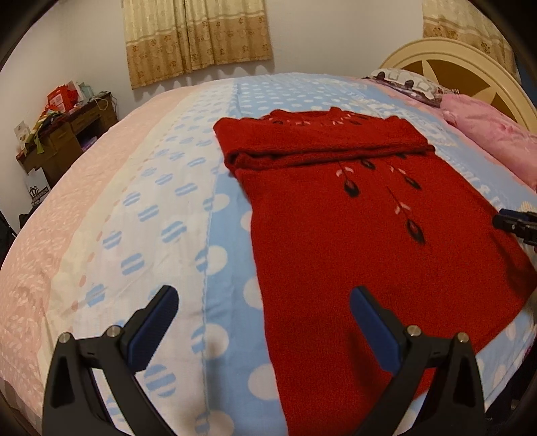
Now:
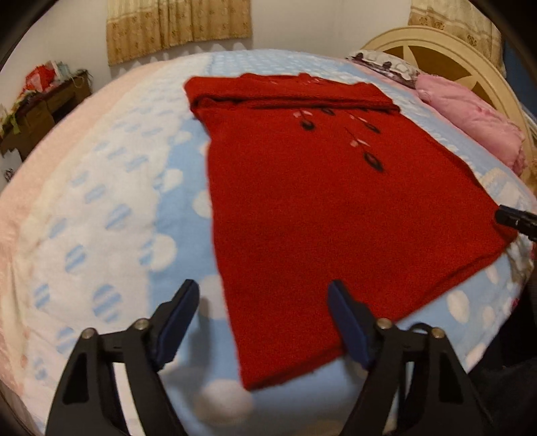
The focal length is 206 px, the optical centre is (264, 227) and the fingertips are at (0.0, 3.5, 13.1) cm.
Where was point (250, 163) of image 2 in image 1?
[296, 244]
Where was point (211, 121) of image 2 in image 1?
[251, 188]
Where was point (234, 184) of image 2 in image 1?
[282, 272]
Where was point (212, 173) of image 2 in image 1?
[259, 258]
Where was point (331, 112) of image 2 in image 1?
[371, 166]
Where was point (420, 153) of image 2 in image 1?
[457, 208]
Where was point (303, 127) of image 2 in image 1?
[346, 192]
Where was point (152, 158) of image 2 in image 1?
[190, 226]
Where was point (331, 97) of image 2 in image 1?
[369, 145]
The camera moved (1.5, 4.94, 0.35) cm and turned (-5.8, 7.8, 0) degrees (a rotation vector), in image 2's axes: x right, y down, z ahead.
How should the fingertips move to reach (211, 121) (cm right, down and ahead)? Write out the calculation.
Same point in image 1: (251, 188)
Lens distortion: too large to triangulate
Depth ≈ 19.0 cm
Right of the camera ≈ -5.5 cm
Down from the camera ≈ -11.1 cm
From the fingertips = (right, down, depth) − fingertips = (-5.5, -11.1, 19.0) − (0.0, 3.5, 13.1) = (-5.5, -14.6, 5.9) cm
Between the fingers? no
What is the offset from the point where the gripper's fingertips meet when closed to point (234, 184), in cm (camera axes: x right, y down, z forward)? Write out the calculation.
Same point in image 1: (282, 272)
Lens distortion: small
Corrected for the turn = (282, 272) rotated by (5.8, -7.8, 0) degrees = (254, 250)
Shift in y = 250 − 184 = 66 px
Pixels from centre = 250 − 227 = 23 px
Depth = (focal length × move down − pixels from centre × move ahead) / shift = (206 × 4.94 − 23 × 0.35) / 66 = (1017.64 − 8.05) / 66 = 1009.59 / 66 = 15.3 cm
Right of the camera = (x − centre x) × depth / focal length = (234 − 264) × 15.3 / 206 = -2.2 cm
Down from the camera = (y − centre y) × depth / focal length = (184 − 227) × 15.3 / 206 = -3.2 cm
From the fingertips = (right, down, depth) − fingertips = (-2.2, -3.2, 15.3) − (0.0, 3.5, 13.1) = (-2.2, -6.7, 2.2) cm
Between the fingers? no
